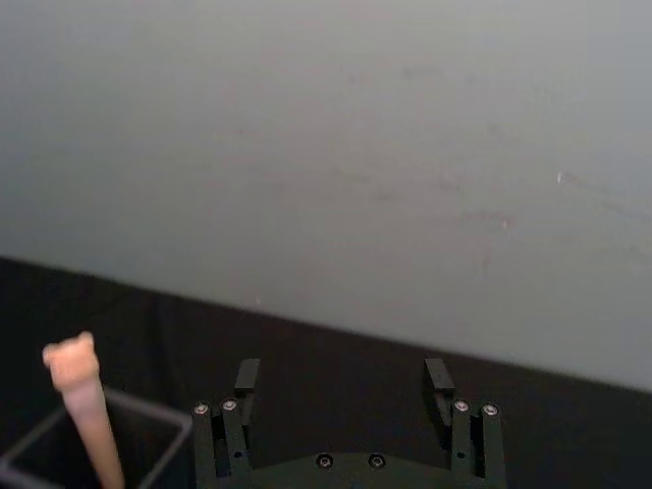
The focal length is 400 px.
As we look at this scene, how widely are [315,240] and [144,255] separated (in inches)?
9.49

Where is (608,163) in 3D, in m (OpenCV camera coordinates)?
(0.250, -0.071, 0.348)

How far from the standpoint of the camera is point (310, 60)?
383 mm

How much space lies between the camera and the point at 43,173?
52.5cm

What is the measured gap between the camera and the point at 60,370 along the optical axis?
184mm

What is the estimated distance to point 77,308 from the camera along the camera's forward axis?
486mm

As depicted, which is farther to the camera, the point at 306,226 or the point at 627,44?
the point at 306,226

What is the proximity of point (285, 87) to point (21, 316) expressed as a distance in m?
0.404

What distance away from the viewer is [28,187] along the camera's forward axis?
1.778 feet

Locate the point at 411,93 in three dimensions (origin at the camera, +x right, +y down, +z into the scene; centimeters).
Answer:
(8.1, -14.0, 36.9)

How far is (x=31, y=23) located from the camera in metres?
0.448

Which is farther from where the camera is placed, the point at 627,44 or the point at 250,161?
the point at 250,161

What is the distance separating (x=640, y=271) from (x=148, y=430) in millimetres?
428

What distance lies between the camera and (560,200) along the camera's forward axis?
36.9cm

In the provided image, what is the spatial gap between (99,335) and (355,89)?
1.239 feet

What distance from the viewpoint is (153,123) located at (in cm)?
45.3

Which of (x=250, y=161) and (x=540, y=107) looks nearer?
(x=540, y=107)

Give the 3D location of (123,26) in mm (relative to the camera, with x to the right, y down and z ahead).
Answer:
(-211, -231, 420)

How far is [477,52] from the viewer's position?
34.3 centimetres

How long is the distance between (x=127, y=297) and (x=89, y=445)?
1.099 ft

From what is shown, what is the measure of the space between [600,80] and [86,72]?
51.7 cm
